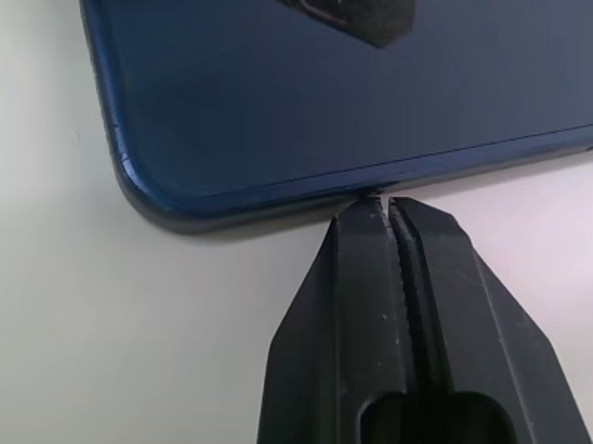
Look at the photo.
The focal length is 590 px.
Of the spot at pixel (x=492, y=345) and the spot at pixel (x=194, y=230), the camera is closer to the spot at pixel (x=492, y=345).
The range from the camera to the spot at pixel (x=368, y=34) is 3.0 inches.
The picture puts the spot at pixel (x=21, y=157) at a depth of 3.8 inches.
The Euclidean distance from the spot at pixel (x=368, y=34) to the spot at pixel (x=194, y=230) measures 1.7 inches.
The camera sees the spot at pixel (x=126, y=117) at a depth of 3.5 inches.
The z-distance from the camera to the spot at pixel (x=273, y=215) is 3.6 inches.
